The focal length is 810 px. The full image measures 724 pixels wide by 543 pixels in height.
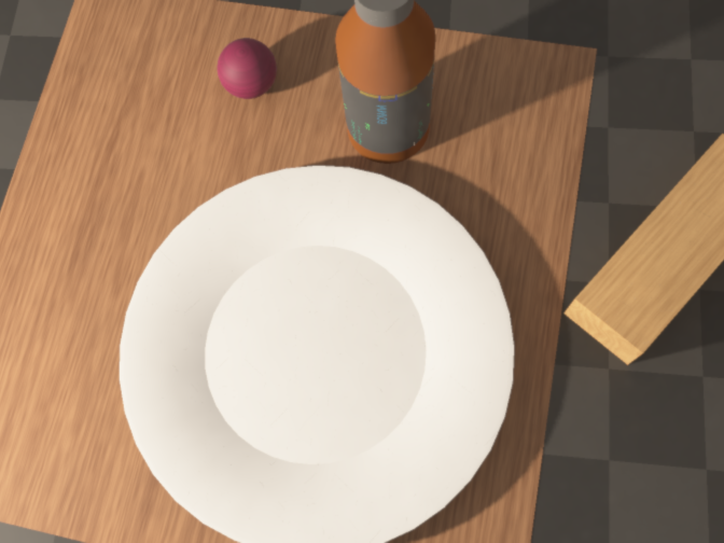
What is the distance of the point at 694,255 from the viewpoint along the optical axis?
18.51 inches

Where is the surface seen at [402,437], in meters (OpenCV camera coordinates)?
(0.023, 0.097, 0.471)

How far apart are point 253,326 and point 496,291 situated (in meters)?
0.149

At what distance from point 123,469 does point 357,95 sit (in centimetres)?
26.1

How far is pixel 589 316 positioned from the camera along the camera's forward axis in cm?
47.0

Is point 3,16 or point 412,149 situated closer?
point 412,149

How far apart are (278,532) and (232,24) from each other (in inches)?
13.69

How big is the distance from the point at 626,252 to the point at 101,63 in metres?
0.377

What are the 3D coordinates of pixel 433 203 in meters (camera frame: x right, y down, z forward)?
(0.045, -0.043, 0.505)

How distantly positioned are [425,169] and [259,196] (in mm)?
110

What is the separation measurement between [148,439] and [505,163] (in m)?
0.283

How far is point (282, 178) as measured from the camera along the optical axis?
1.693ft

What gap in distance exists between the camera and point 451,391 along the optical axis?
18.67 inches

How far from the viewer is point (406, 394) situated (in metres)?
0.481

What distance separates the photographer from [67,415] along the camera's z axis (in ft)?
1.609

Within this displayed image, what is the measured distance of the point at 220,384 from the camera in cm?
48.8

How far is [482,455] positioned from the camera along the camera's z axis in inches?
18.01

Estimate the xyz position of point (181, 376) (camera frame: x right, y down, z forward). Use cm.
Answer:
(-11.0, 6.4, 48.6)

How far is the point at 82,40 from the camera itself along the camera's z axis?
574mm
